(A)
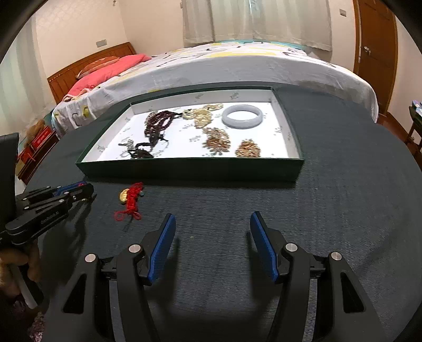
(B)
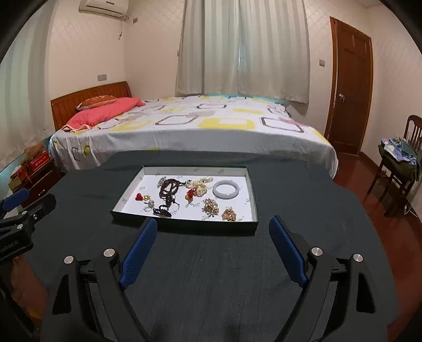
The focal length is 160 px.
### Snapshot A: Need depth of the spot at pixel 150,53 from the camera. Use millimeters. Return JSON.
{"result_mm": 1578}

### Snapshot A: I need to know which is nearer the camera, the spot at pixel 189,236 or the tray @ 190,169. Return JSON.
{"result": "spot at pixel 189,236"}

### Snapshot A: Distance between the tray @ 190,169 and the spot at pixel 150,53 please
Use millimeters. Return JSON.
{"result_mm": 2312}

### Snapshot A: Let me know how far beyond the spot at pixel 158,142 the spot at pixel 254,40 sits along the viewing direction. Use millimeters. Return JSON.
{"result_mm": 970}

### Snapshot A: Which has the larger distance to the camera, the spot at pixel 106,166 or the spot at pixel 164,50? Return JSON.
{"result": "spot at pixel 164,50"}

